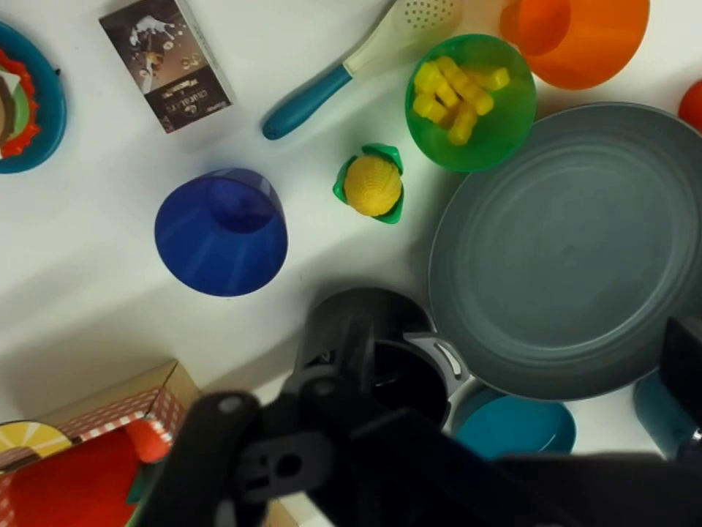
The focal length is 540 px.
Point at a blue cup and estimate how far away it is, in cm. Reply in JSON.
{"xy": [222, 240], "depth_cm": 39.0}
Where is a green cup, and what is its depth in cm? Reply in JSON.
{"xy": [476, 50], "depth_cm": 32.6}
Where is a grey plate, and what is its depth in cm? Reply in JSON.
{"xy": [586, 246], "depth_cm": 44.4}
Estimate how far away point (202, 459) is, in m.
0.093
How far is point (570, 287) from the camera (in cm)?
45.8
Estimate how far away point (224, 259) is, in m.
0.371
